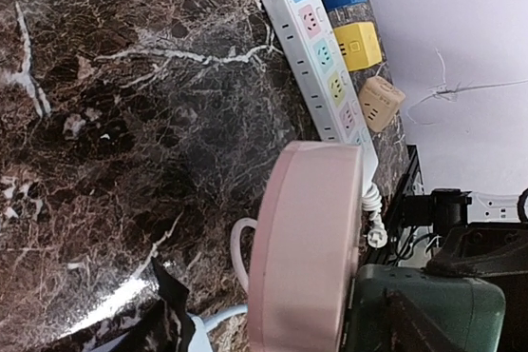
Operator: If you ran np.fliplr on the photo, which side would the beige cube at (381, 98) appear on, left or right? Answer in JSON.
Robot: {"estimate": "left"}
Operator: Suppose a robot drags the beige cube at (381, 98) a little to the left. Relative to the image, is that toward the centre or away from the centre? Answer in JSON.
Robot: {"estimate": "toward the centre"}
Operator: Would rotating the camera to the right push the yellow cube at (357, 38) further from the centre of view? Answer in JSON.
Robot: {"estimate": "no"}
